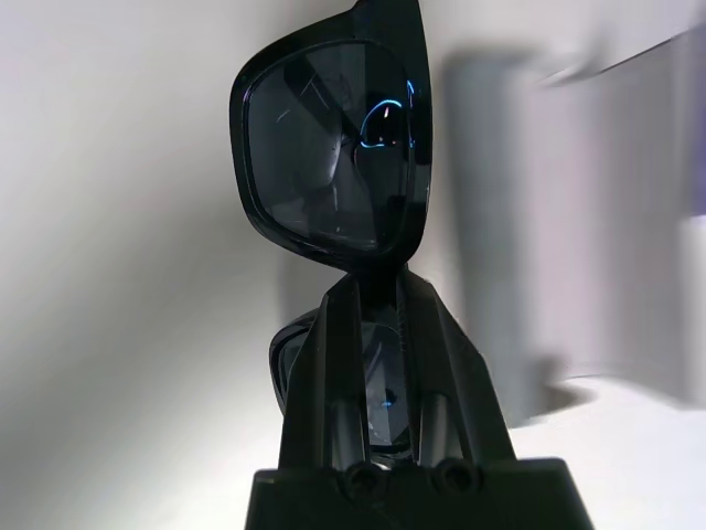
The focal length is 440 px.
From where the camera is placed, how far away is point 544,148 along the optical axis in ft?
0.697

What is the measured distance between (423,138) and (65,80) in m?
0.126

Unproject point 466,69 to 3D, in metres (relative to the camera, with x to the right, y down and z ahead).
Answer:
(0.054, -0.089, 0.196)

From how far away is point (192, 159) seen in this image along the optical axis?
6.33 inches

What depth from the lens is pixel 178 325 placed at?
0.532 ft

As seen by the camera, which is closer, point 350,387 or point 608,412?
point 350,387

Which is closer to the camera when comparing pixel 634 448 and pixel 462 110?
pixel 462 110

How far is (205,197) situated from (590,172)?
0.190 metres

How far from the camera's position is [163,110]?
0.514ft

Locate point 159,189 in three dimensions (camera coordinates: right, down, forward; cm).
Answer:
(-6.9, -2.8, 15.8)

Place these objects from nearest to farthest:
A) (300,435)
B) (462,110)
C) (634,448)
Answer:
(300,435), (462,110), (634,448)

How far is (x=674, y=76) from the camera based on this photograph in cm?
23.9

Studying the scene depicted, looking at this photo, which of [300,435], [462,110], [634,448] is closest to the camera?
[300,435]

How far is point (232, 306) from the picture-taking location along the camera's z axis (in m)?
0.168

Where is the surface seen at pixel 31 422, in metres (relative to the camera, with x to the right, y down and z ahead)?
(-0.109, 0.054, 0.148)

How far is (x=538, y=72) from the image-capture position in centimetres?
21.0

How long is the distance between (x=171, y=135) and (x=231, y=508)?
0.147m

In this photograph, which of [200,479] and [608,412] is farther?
[608,412]

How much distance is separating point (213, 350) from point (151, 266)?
0.039 meters

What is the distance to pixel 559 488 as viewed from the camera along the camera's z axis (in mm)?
59

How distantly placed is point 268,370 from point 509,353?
11.6 centimetres

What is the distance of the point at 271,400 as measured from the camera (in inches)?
6.91

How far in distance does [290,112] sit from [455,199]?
0.107 metres
